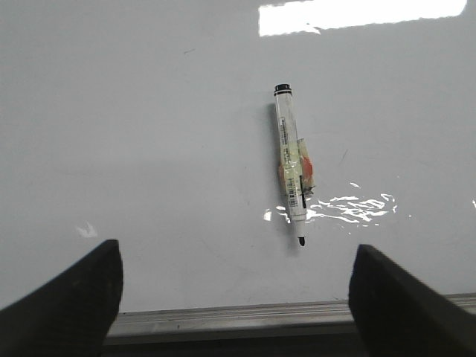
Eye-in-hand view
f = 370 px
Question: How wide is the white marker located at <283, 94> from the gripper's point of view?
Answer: About 1.6 centimeters

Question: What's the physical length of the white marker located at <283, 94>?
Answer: About 13.8 centimeters

